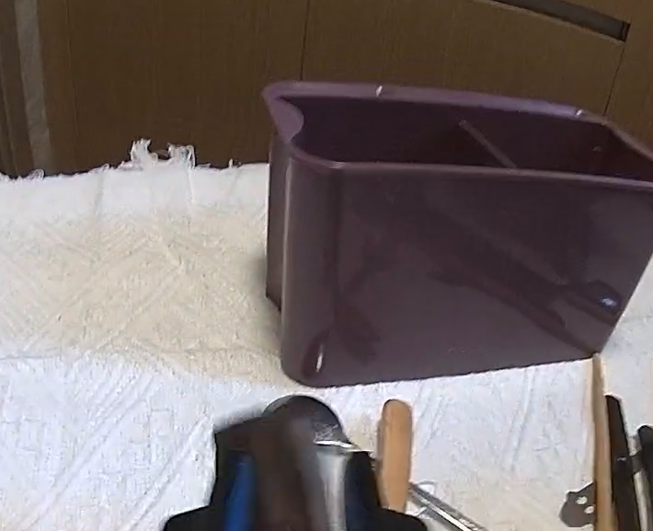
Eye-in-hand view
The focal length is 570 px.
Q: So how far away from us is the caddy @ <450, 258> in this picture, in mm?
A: 216 millimetres.
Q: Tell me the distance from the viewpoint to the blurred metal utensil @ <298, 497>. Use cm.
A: 11 centimetres.
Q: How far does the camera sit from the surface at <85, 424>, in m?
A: 0.21 metres.
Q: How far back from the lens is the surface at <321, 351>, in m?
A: 0.23 metres.
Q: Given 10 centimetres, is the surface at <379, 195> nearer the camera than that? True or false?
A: False.
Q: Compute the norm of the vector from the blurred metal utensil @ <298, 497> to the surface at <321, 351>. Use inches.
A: 5 inches.
